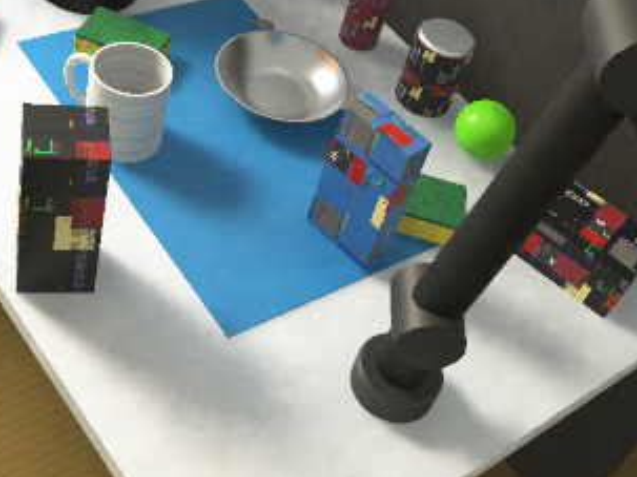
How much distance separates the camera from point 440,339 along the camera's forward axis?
95.7 cm

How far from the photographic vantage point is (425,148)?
105.2cm

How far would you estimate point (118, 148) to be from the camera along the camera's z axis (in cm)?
117.3

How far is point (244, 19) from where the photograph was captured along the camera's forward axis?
1404 mm

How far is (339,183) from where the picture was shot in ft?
3.703

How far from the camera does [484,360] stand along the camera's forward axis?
112.8 cm

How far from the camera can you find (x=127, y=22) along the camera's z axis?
4.270 ft

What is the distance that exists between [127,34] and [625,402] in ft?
2.954

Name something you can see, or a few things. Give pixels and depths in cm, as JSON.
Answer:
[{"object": "box", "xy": [589, 249], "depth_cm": 117.7}, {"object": "bowl", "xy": [282, 78], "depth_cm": 134.2}]

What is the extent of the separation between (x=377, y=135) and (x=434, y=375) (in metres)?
0.242

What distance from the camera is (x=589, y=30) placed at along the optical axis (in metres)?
0.757

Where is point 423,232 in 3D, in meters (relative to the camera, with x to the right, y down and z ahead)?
(0.119, -0.007, 1.209)

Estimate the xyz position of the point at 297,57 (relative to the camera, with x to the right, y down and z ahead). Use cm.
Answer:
(-2.7, -23.1, 135.4)
